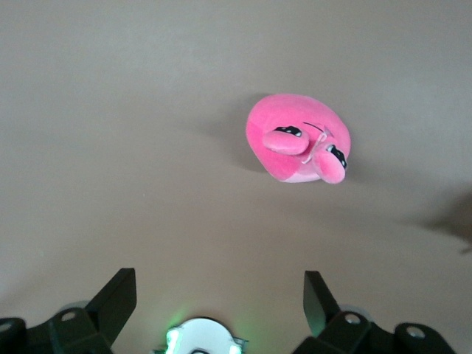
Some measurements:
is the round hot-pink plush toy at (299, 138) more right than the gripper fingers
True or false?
True.

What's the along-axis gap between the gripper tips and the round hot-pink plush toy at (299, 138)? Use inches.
Approx. 9.0 inches.

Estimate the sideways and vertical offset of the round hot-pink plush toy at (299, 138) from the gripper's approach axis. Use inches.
3.6 inches to the right, then 3.9 inches up.

